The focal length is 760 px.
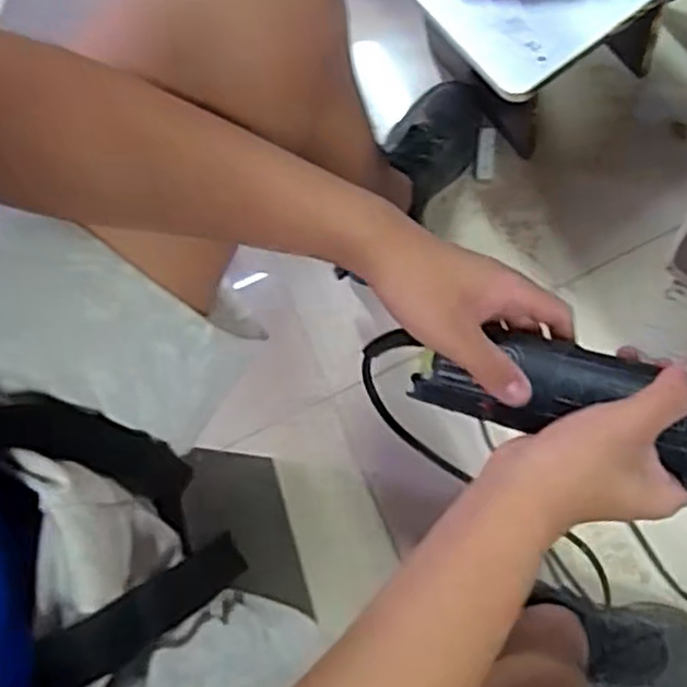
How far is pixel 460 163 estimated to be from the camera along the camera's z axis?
3.171ft

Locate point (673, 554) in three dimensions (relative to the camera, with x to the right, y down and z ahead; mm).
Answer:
(387, 244, 861)

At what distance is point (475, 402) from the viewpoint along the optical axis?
0.460m

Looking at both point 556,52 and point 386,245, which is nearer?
point 386,245

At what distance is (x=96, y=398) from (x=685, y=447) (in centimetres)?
35.7

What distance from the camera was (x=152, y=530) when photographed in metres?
0.552

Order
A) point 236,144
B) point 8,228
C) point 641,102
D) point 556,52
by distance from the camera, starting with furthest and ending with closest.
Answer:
point 641,102
point 556,52
point 8,228
point 236,144

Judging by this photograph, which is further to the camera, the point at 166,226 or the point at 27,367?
the point at 27,367

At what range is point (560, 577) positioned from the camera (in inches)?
31.59

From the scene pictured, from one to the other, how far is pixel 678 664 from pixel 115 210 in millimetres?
699

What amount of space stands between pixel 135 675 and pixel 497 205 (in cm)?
69.6

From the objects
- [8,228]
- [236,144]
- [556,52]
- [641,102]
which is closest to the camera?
[236,144]

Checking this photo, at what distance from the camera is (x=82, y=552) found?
0.446 meters

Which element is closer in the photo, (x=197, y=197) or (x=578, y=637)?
(x=197, y=197)

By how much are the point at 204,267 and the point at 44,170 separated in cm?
17.6

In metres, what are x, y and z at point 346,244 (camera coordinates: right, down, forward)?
(0.004, -0.058, 0.429)

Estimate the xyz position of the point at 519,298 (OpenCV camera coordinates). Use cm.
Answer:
(10.7, -2.8, 44.4)

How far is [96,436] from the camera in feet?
1.681

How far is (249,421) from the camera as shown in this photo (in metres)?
0.974

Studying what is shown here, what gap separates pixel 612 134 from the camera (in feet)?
3.108

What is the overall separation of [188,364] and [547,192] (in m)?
0.579

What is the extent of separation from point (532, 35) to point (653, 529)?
58.2 cm

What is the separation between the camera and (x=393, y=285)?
433 mm
